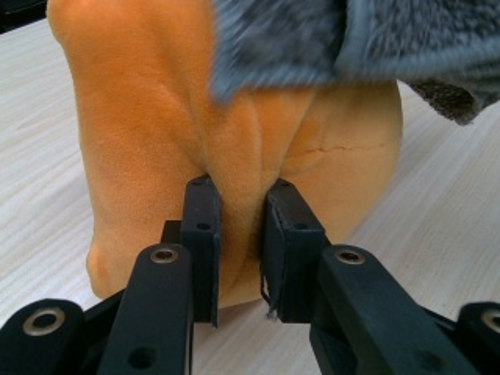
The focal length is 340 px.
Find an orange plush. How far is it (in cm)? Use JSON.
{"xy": [313, 136], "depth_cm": 10.4}
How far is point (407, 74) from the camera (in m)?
0.099
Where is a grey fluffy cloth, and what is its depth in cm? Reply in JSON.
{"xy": [453, 46], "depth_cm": 9.9}
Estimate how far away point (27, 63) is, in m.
0.313
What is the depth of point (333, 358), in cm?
6.8
